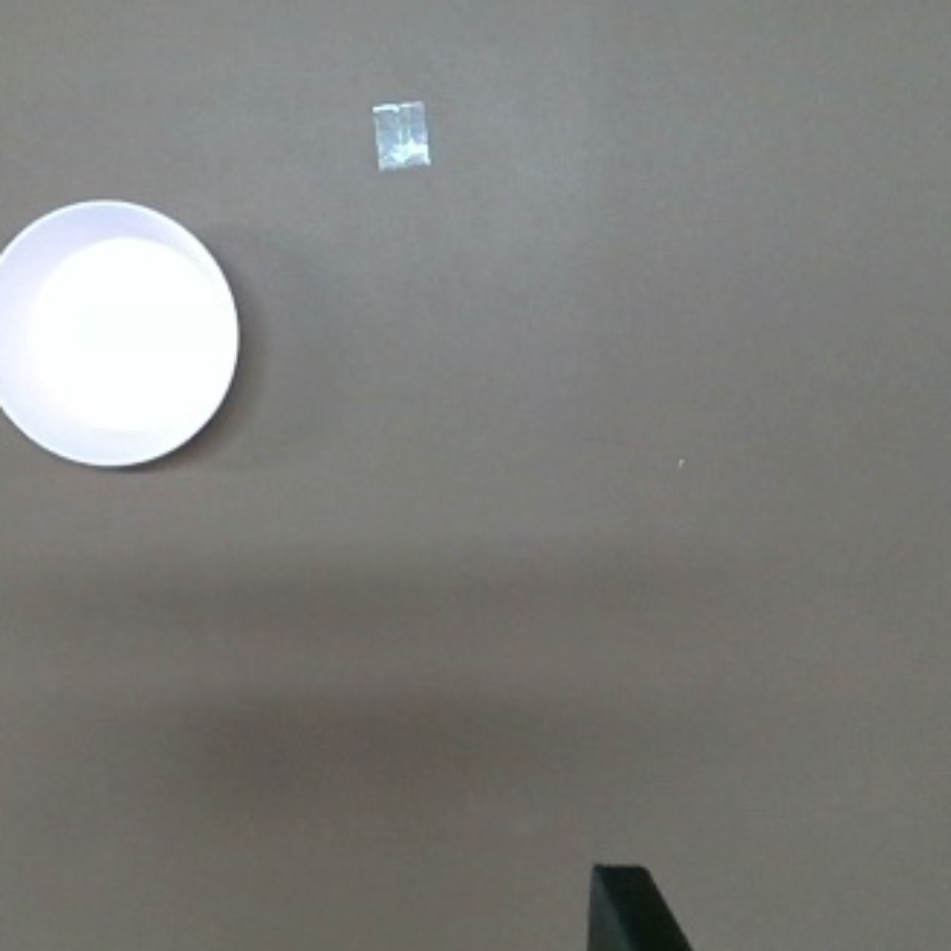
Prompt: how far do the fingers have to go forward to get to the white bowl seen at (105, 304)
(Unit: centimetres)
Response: 39.4

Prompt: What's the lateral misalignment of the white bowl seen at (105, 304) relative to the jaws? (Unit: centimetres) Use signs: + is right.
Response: -10.3

